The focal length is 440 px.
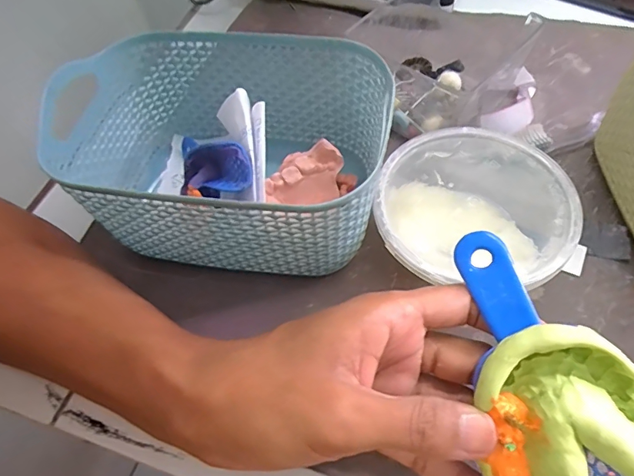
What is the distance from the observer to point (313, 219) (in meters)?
0.193

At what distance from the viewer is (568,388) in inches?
6.03

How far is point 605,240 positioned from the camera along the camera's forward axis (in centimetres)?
26.0

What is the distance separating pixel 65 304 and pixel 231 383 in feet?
0.306

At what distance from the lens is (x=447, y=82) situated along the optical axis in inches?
12.55

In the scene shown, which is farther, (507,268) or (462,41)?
(462,41)

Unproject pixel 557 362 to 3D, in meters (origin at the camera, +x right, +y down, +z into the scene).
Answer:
(0.088, 0.046, 0.162)

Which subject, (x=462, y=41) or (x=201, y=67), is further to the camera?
(x=462, y=41)

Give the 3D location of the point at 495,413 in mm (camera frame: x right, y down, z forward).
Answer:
(64, 63, 158)

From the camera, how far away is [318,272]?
0.244m

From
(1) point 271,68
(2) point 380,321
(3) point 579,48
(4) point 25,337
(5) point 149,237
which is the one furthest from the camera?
(3) point 579,48

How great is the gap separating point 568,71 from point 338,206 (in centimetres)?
27.2

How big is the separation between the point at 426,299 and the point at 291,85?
160mm

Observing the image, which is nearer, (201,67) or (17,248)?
(17,248)

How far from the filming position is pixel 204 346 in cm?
18.2

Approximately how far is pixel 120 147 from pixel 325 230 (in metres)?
0.154

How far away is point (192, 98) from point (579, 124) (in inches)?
10.68

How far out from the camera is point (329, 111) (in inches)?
11.09

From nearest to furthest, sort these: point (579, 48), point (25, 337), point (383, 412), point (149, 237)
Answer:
point (383, 412)
point (25, 337)
point (149, 237)
point (579, 48)

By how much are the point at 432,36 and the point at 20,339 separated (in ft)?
1.132

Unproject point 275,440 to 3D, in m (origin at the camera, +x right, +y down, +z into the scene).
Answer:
(-0.014, 0.069, 0.151)

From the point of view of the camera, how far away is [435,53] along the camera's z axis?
1.166 ft

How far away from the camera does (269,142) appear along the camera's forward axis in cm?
30.9
